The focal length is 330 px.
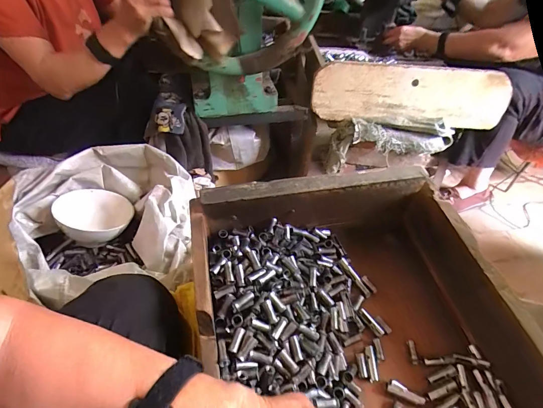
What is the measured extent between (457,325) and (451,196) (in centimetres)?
91.4

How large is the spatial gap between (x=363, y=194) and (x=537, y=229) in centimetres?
114.8

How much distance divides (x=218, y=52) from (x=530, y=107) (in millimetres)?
978

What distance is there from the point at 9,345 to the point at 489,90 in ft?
3.603

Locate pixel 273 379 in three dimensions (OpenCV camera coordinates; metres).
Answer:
(0.002, 0.179, 0.332)

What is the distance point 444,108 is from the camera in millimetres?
915

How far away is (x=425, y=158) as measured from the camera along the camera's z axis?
0.937 metres

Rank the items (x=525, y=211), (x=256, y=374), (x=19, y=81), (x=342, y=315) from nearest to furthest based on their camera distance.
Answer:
(x=256, y=374) → (x=342, y=315) → (x=19, y=81) → (x=525, y=211)

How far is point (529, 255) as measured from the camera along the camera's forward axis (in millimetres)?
1106

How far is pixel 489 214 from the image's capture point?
1.218 meters

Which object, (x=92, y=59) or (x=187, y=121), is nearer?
(x=92, y=59)

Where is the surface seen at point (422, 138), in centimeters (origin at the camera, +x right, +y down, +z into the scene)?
(41.5, -17.9, 89.4)

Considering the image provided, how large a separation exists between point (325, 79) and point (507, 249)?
0.866 metres

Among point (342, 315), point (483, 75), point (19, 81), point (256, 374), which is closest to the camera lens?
point (256, 374)

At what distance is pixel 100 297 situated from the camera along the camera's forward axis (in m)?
0.346

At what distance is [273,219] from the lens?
1.439 ft

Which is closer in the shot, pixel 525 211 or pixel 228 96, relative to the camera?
pixel 228 96

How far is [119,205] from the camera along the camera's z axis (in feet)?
2.235

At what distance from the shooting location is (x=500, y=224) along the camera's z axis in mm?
1197

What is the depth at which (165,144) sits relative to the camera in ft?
2.834

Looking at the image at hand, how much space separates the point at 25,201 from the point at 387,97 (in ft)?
2.943

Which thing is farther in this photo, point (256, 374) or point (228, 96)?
point (228, 96)

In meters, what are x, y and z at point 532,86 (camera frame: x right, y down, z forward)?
(0.823, -0.369, 1.024)
